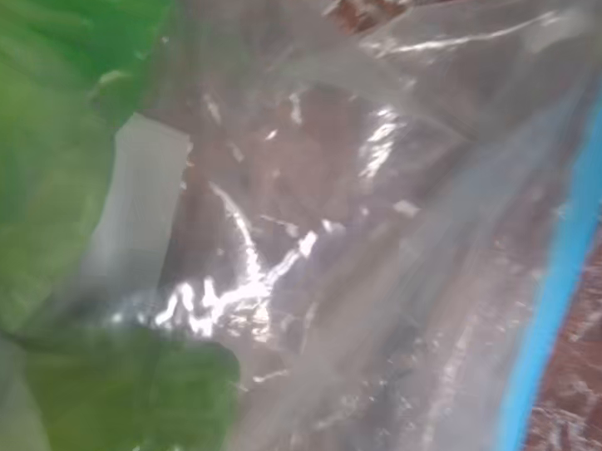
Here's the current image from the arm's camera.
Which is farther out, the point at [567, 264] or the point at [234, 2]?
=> The point at [567, 264]
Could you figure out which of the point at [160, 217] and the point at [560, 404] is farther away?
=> The point at [560, 404]
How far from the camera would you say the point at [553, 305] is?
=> 22 centimetres
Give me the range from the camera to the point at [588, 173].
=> 22 centimetres
